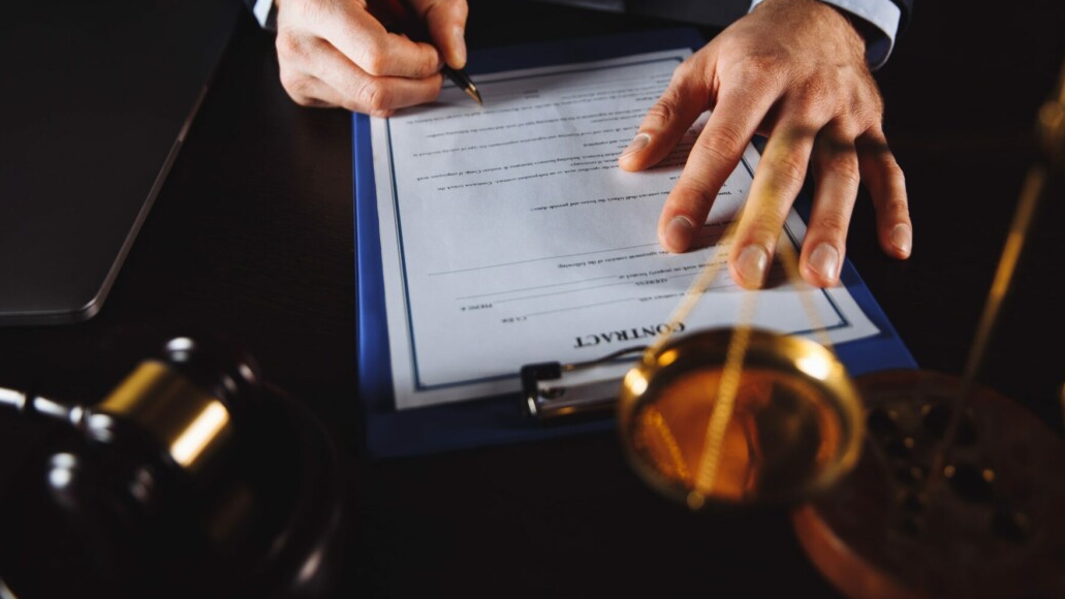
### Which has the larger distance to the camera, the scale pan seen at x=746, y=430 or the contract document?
the contract document

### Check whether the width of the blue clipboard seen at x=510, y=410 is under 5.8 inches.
no

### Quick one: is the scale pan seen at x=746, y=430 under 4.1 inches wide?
yes

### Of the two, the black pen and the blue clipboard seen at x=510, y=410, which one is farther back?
the black pen

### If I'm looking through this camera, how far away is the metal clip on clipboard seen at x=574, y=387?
17 inches

